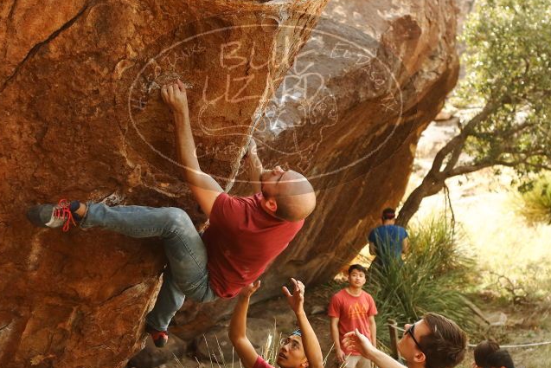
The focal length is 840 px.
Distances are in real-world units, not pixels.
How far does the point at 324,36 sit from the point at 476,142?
18.8ft

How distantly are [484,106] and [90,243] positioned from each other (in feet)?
29.4

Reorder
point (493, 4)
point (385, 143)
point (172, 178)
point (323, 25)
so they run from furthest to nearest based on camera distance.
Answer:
point (493, 4) > point (385, 143) > point (323, 25) > point (172, 178)

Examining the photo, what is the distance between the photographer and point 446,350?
11.7 feet

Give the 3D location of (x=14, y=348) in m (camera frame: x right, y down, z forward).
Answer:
(-1.56, 0.98, 4.98)

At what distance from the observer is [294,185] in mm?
4267

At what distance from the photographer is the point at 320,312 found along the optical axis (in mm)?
10852

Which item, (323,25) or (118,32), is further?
(323,25)

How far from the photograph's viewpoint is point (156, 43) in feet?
14.3

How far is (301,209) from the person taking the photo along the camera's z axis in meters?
4.27

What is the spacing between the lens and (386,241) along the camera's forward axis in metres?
10.2

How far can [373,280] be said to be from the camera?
1066cm

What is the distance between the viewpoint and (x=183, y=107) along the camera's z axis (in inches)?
176

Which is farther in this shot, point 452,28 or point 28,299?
point 452,28

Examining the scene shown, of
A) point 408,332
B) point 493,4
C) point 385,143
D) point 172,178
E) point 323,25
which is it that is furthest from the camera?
point 493,4

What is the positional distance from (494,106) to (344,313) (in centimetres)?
576

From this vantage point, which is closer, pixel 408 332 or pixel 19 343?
pixel 408 332

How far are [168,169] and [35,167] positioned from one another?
2.46 feet

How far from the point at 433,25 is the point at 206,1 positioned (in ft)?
16.8

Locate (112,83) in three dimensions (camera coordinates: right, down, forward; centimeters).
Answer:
(-85, -52, 436)

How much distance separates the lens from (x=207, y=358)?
31.3 feet

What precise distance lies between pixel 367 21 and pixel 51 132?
4.35m

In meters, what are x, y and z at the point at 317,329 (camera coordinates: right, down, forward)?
(0.52, 1.81, 10.40)
